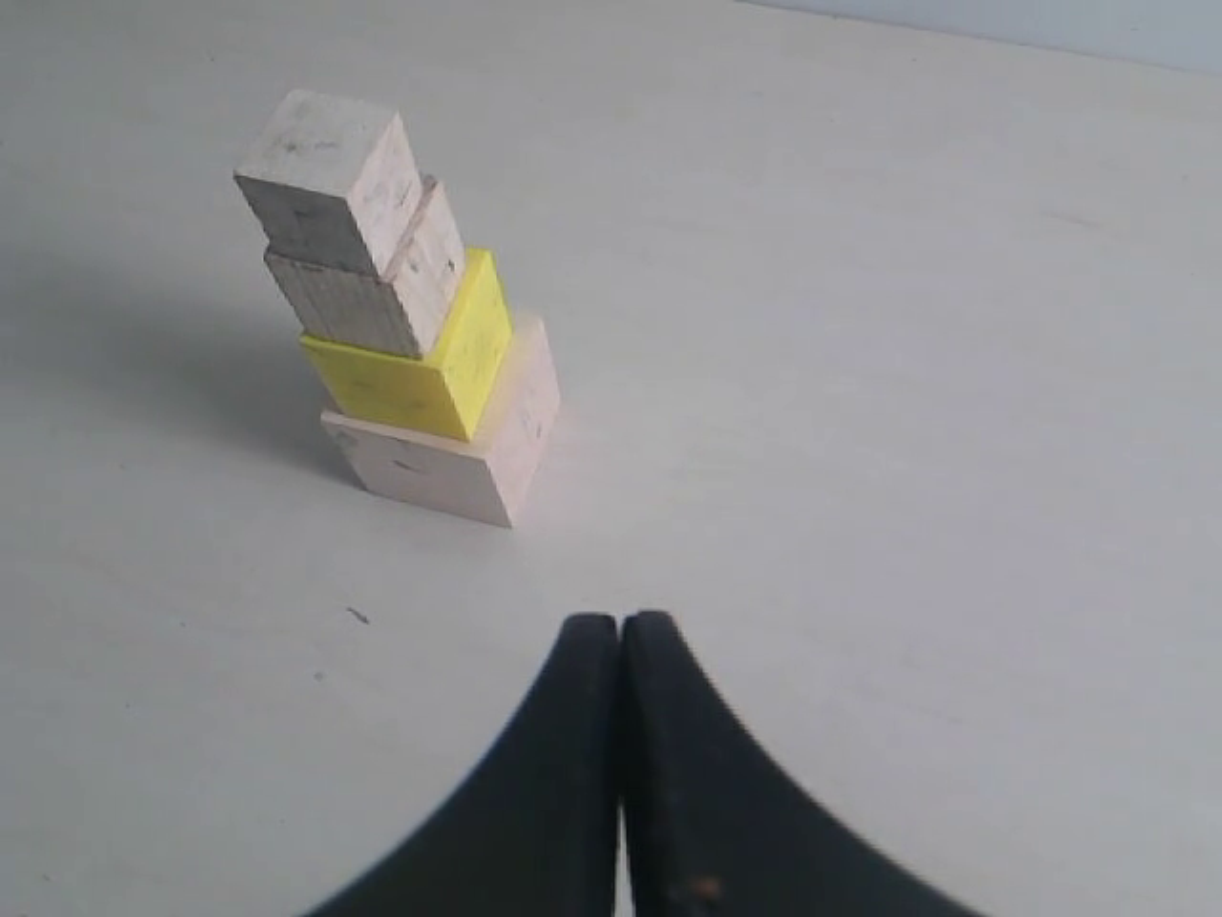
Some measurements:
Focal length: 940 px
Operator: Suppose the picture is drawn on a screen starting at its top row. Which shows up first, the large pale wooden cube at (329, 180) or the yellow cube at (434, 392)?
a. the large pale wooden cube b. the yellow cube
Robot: a.
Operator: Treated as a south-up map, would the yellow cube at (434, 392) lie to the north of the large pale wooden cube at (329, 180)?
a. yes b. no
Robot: a.
